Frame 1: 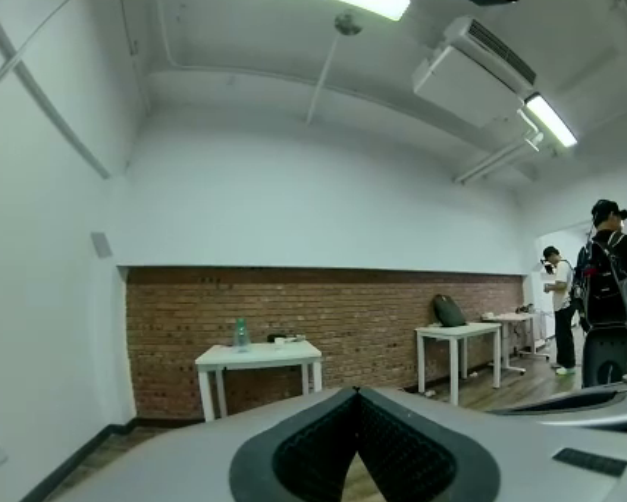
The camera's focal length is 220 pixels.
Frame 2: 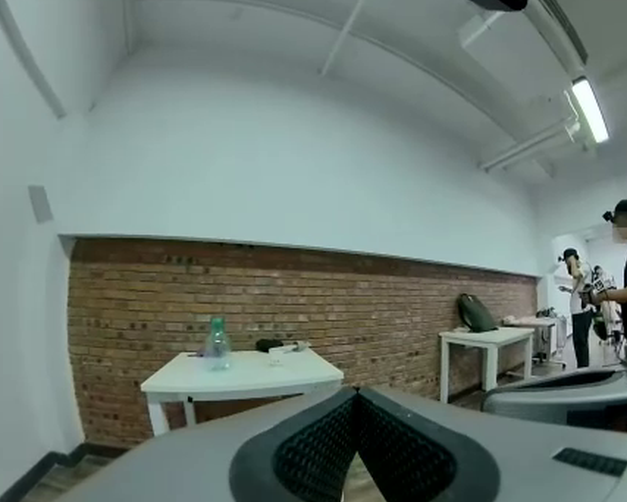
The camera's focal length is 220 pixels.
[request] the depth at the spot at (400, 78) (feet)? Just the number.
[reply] 5.8
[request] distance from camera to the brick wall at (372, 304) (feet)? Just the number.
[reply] 5.3
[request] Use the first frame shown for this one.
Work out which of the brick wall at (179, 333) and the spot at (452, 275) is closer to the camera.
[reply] brick wall at (179, 333)
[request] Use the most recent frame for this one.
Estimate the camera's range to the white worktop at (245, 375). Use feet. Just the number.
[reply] 2.8
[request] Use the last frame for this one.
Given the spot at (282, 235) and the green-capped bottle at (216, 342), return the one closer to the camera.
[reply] green-capped bottle at (216, 342)
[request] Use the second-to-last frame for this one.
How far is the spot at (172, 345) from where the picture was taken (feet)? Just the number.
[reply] 5.6
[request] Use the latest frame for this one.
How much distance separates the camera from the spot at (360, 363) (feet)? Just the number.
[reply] 4.9
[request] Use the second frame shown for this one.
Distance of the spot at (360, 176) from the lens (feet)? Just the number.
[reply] 5.5
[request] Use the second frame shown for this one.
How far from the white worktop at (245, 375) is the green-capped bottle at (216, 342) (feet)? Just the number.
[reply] 0.6
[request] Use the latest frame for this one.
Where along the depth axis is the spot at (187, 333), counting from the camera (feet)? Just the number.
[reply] 4.1
